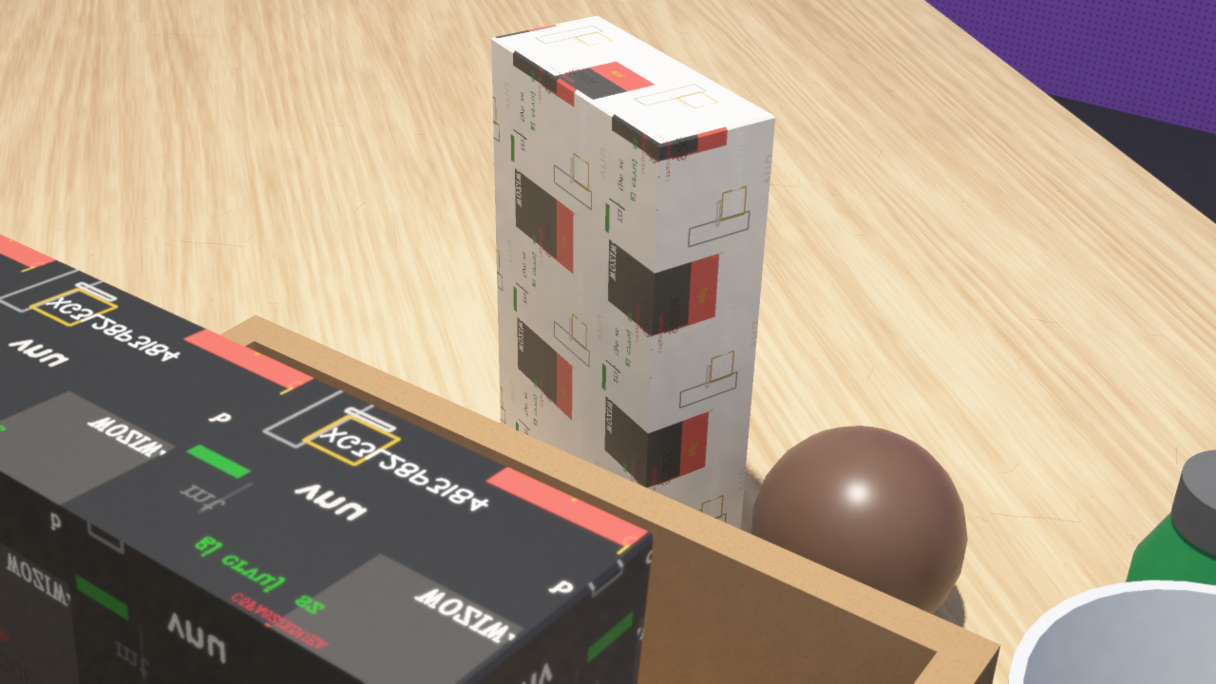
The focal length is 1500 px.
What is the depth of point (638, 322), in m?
0.439
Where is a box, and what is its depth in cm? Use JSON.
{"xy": [629, 257], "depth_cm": 43.3}
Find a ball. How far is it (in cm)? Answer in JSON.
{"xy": [867, 512], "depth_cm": 43.7}
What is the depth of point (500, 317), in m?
0.521
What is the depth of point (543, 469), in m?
0.424
